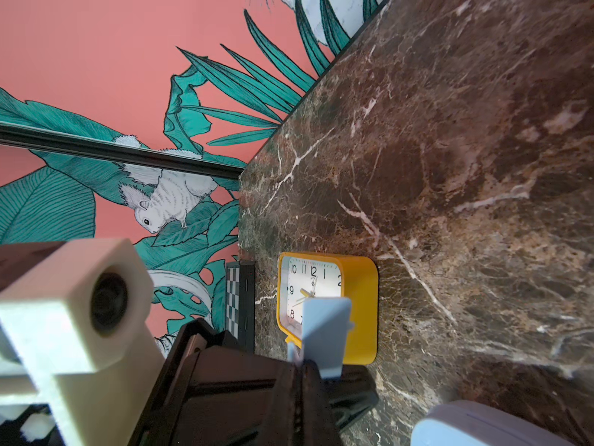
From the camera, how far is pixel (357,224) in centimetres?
27.1 cm

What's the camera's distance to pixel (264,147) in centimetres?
54.8 cm

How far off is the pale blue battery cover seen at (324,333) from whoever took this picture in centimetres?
9.2 cm

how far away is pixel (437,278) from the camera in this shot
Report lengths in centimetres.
18.9 cm

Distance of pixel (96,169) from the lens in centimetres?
61.0 cm

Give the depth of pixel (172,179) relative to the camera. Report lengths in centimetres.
69.1 cm

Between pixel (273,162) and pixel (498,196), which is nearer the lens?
pixel (498,196)

